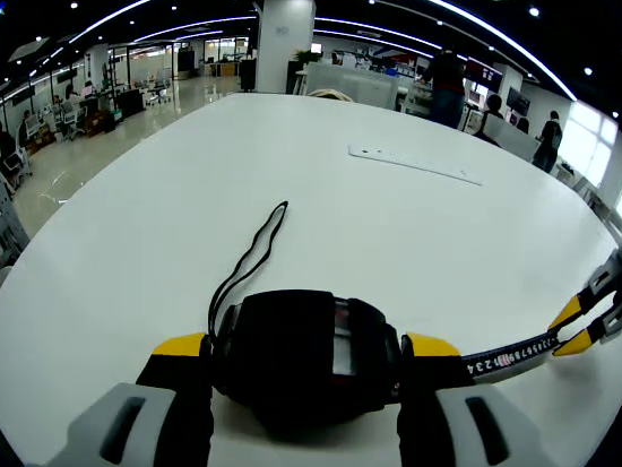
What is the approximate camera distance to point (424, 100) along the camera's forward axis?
7.868 feet

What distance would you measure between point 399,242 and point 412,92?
3058 mm

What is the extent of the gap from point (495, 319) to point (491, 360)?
52mm

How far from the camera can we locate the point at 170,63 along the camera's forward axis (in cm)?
391.4

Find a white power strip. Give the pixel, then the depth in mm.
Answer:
(414, 163), 411 mm

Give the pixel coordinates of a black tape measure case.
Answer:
(305, 351)

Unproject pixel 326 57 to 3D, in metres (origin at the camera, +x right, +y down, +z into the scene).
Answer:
(0.357, -4.375, 4.760)

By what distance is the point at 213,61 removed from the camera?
4.63 m

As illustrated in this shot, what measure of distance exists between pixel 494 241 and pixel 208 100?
478.4 centimetres

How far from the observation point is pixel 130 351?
4.66 inches

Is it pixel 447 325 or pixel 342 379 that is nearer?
pixel 342 379

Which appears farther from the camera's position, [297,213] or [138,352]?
[297,213]

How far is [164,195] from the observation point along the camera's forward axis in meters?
0.26

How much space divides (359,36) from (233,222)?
6.51 metres

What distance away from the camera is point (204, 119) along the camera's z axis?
20.22 inches

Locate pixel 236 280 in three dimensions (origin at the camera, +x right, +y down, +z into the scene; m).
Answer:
(-0.057, 0.036, 0.174)

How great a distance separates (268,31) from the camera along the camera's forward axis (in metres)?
3.74

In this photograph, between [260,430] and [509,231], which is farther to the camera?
[509,231]

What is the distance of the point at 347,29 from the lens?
168.32 inches
